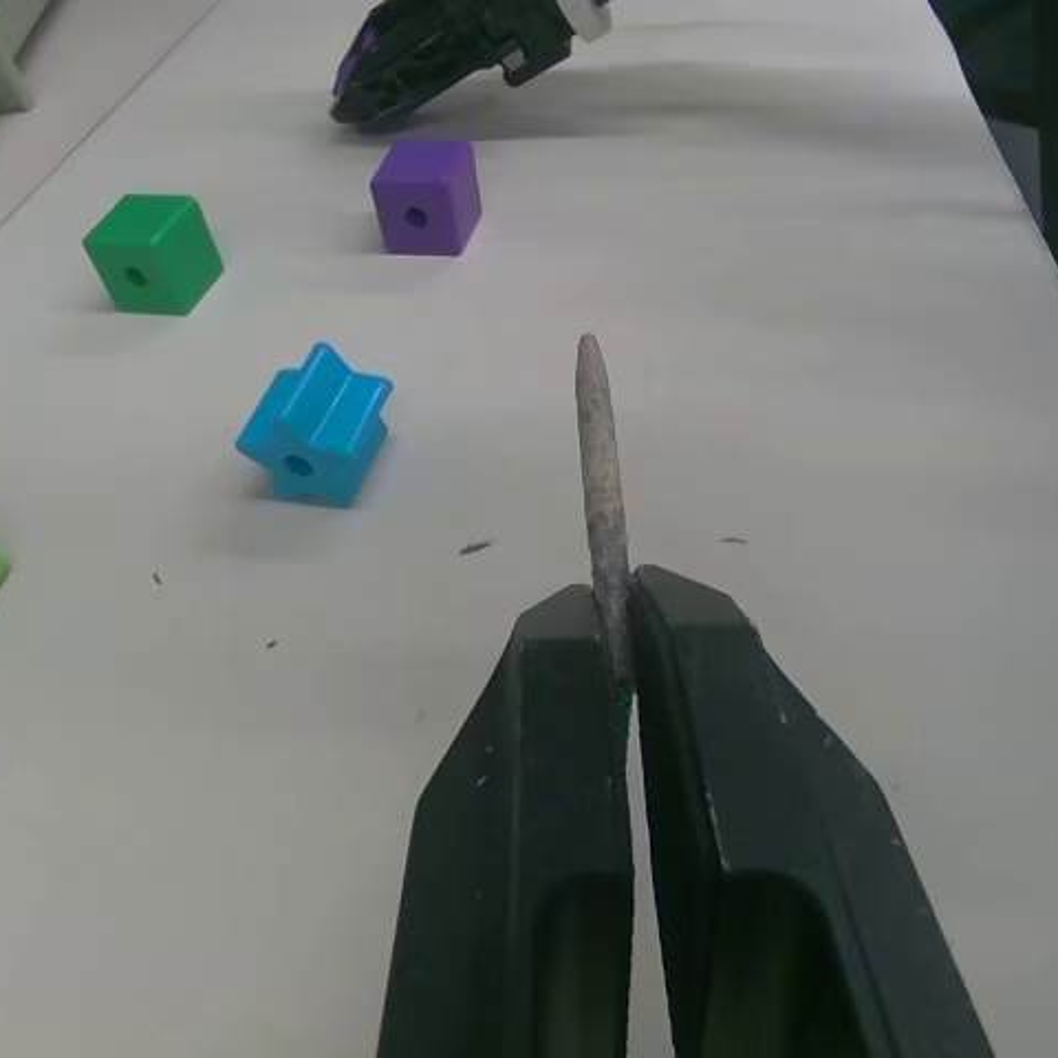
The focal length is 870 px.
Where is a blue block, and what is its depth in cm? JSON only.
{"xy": [314, 430], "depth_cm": 18.3}
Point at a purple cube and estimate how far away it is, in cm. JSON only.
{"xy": [428, 177], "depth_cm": 25.0}
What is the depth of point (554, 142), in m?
0.31
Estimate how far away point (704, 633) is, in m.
0.08
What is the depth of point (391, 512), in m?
0.20
